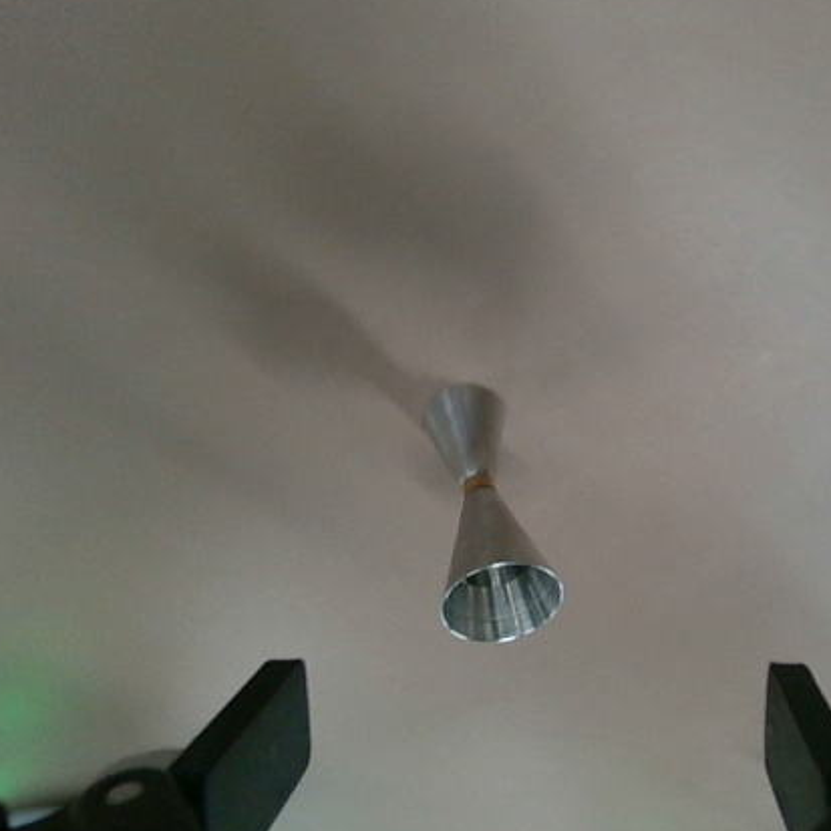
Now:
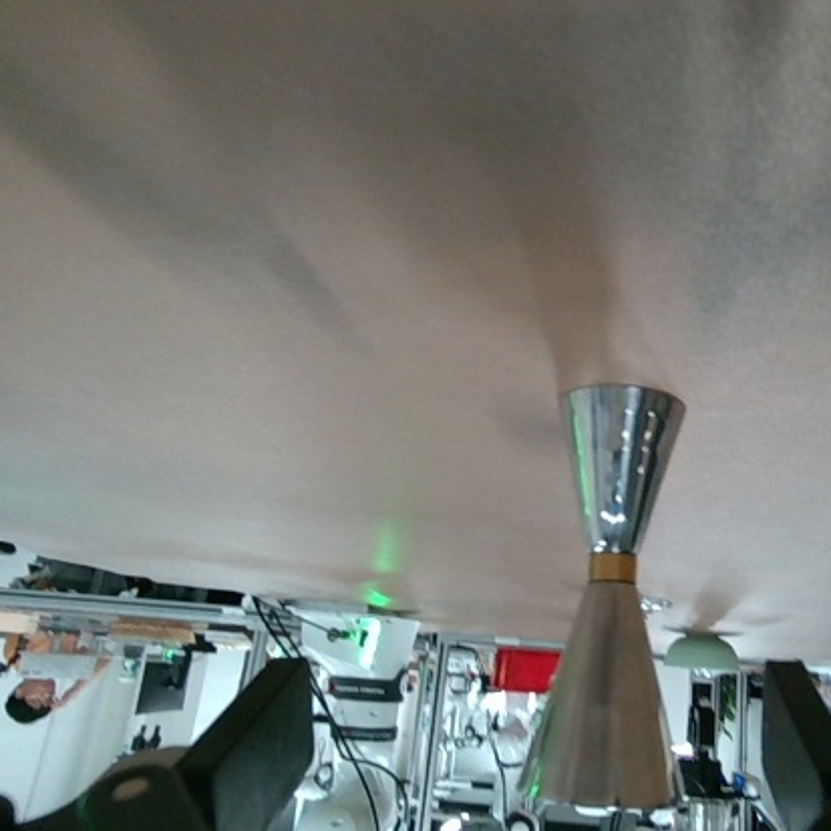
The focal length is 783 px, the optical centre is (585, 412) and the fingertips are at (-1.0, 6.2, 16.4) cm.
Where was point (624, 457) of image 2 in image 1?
[472, 416]
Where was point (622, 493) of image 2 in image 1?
[476, 441]
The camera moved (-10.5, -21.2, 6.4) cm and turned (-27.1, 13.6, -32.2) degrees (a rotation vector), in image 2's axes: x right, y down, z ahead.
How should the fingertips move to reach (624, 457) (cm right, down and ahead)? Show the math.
Same point in image 1: (472, 416)
Lens distortion: small
Corrected for the turn = (472, 416) rotated by (27.1, -13.6, 32.2) degrees = (385, -116)
Parallax in y = -116 − 457 = -573 px
Pixels from centre = -116 − 412 = -528 px
Depth = (focal length × move down − pixels from centre × move ahead) ÷ parallax = (783 × (-21.2) − (-528) × 6.4) ÷ (-573) = (-16599.6 − (-3379.2)) ÷ (-573) = -13220.4 ÷ (-573) = 23.1 cm
Right of the camera = (x − centre x) × depth ÷ focal length = (624 − 585) × 23.1 ÷ 783 = 1.2 cm
Down from the camera = (y − centre y) × depth ÷ focal length = (457 − 412) × 23.1 ÷ 783 = 1.3 cm
Offset = (right, down, depth) − fingertips = (1.2, 1.3, 23.1) − (-1.0, 6.2, 16.4) = (2.2, -4.9, 6.7) cm
Between the fingers? no
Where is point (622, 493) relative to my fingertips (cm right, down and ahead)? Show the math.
Same point in image 1: (476, 441)
Lens distortion: small
Corrected for the turn = (476, 441) rotated by (27.1, -13.6, 32.2) degrees = (375, -83)
Parallax in y = -83 − 493 = -576 px
Pixels from centre = -83 − 412 = -495 px
Depth = (focal length × move down − pixels from centre × move ahead) ÷ parallax = (783 × (-21.2) − (-495) × 6.4) ÷ (-576) = (-16599.6 − (-3168)) ÷ (-576) = -13431.6 ÷ (-576) = 23.3 cm
Right of the camera = (x − centre x) × depth ÷ focal length = (622 − 585) × 23.3 ÷ 783 = 1.1 cm
Down from the camera = (y − centre y) × depth ÷ focal length = (493 − 412) × 23.3 ÷ 783 = 2.4 cm
Offset = (right, down, depth) − fingertips = (1.1, 2.4, 23.3) − (-1.0, 6.2, 16.4) = (2.1, -3.8, 6.9) cm
Between the fingers? no
